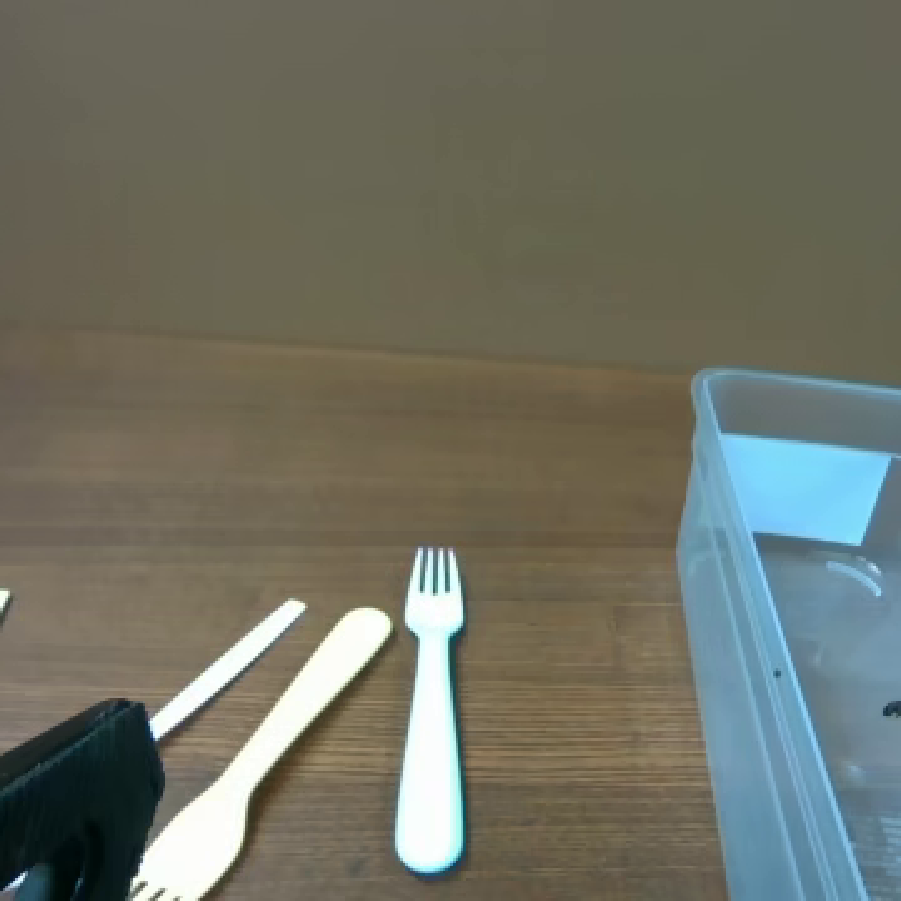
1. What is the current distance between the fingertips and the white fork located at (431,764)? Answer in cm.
About 21.6 cm straight-line.
